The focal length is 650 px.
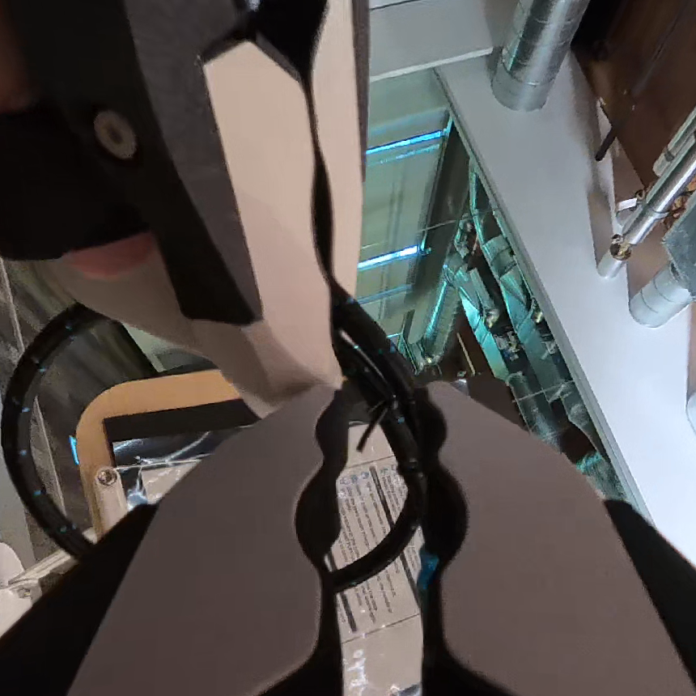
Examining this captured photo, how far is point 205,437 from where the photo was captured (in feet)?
1.629

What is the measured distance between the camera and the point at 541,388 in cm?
455.6

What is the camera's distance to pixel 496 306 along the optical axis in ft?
15.187

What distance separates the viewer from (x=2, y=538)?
579mm

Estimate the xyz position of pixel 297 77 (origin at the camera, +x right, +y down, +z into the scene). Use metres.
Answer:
(-0.008, -0.044, 0.117)

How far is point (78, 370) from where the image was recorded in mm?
3983

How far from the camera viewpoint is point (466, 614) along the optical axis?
0.241 feet

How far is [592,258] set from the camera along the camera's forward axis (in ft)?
10.714

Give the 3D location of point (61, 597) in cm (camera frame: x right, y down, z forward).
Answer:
(-3.5, 3.1, 7.9)

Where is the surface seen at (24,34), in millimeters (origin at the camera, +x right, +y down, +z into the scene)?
(-37, -36, 85)

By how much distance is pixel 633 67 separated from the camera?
144.58 inches

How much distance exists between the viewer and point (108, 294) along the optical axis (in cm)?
13.9
